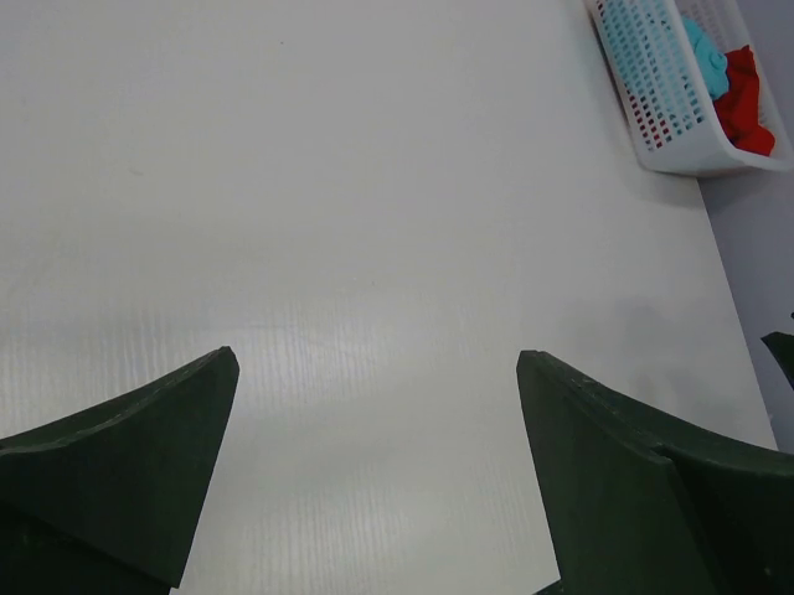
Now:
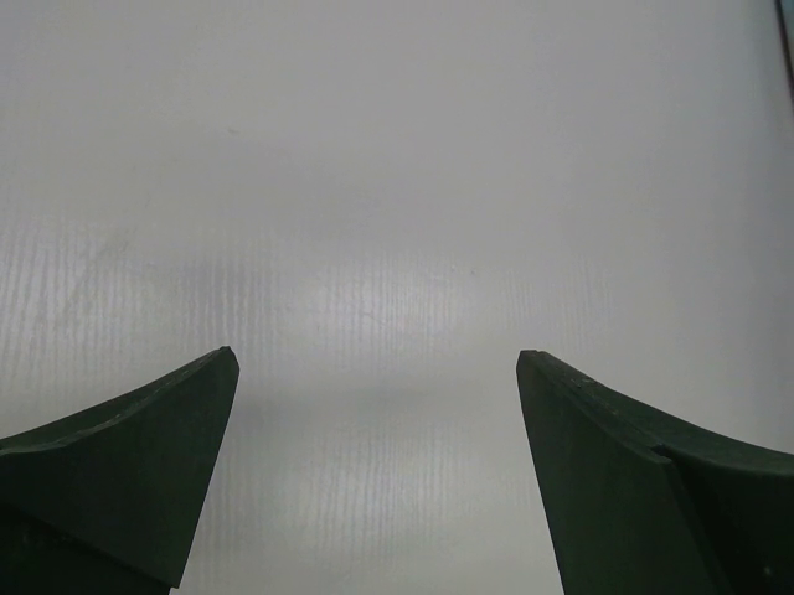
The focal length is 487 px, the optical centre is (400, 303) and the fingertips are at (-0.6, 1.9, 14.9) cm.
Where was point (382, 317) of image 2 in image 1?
[302, 360]
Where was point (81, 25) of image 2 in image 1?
out of view
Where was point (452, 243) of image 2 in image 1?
[359, 283]
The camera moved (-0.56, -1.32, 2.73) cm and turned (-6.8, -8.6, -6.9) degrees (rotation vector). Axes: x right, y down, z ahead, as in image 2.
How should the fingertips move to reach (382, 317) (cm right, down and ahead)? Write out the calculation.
In image 1: (302, 360)
Lens distortion: small
Corrected for the turn = (302, 360) rotated by (6.8, 8.6, 6.9) degrees = (374, 294)
Parallax in y = 294 − 317 = -23 px
Pixels from centre = 294 − 303 = -9 px
Depth = (focal length × move down − pixels from centre × move ahead) / parallax = (487 × (-1.32) − (-9) × 2.73) / (-23) = (-642.84 − (-24.57)) / (-23) = -618.27 / (-23) = 26.9 cm
Right of the camera = (x − centre x) × depth / focal length = (382 − 400) × 26.9 / 487 = -1.0 cm
Down from the camera = (y − centre y) × depth / focal length = (317 − 303) × 26.9 / 487 = 0.8 cm
Offset = (right, down, depth) − fingertips = (-1.0, 0.8, 26.9) − (-0.6, 1.9, 14.9) = (-0.4, -1.1, 12.0) cm
Between the fingers? no
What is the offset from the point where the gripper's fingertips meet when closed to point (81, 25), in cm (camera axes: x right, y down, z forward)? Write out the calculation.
In image 1: out of view, so can't triangulate
Estimated depth ≈ 21.9 cm
Right of the camera ≈ -14.5 cm
Down from the camera ≈ -12.7 cm
Offset = (right, down, depth) − fingertips = (-14.5, -12.7, 21.9) − (-0.6, 1.9, 14.9) = (-13.9, -14.6, 7.0) cm
Between the fingers? no
